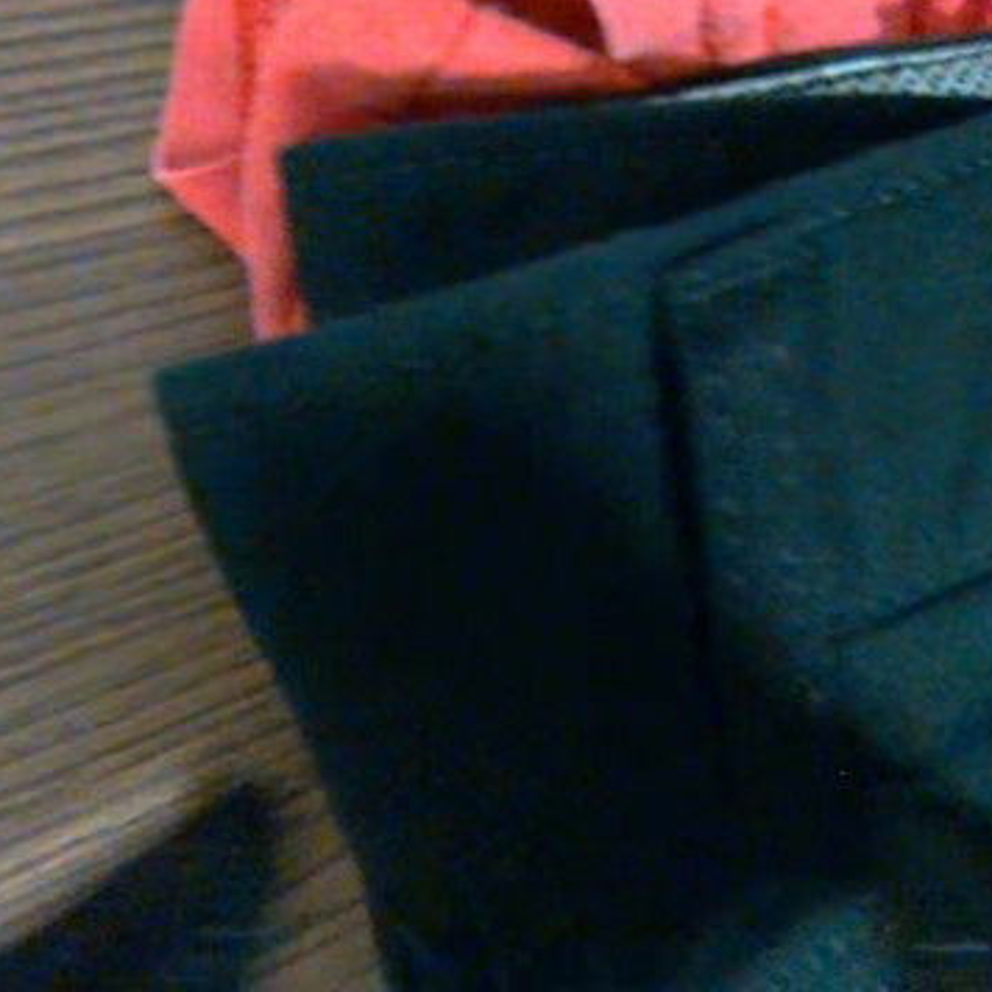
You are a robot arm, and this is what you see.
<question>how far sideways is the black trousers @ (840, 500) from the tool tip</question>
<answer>right by 2.4 centimetres</answer>
